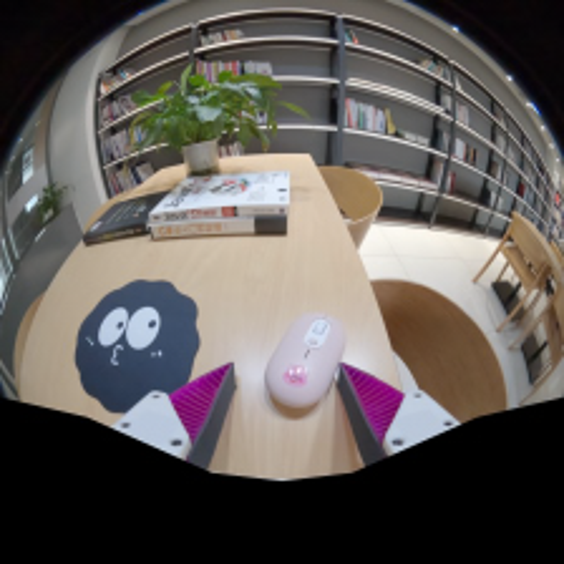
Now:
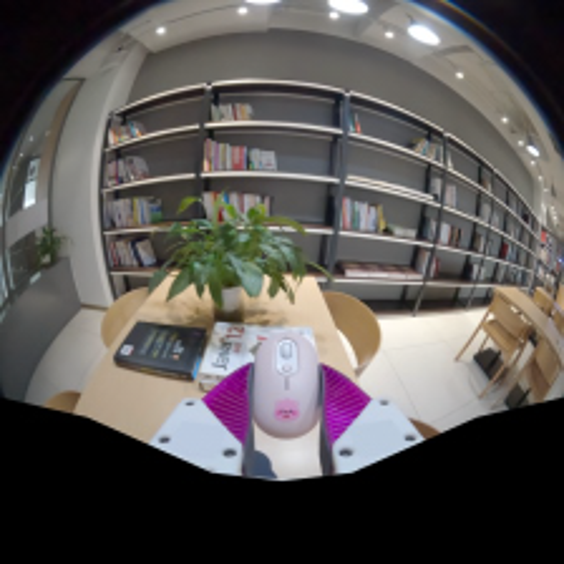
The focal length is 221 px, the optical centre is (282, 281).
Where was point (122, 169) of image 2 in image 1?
[116, 109]
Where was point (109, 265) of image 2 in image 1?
[110, 193]
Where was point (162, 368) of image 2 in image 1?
[120, 228]
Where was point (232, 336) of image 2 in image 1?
[197, 184]
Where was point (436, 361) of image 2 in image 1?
[453, 277]
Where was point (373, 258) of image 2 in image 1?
[385, 162]
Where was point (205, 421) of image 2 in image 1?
on the gripper
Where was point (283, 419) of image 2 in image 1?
moved
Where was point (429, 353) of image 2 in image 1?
[445, 267]
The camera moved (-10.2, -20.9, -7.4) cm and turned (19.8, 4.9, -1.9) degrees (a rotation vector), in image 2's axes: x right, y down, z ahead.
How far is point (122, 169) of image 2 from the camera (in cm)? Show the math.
Match in image 1: (116, 109)
Lens distortion: too large to triangulate
Depth by eye ≈ 144.7 cm
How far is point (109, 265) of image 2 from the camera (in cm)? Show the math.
Match in image 1: (110, 193)
Lens distortion: too large to triangulate
Depth by eye ≈ 176.0 cm
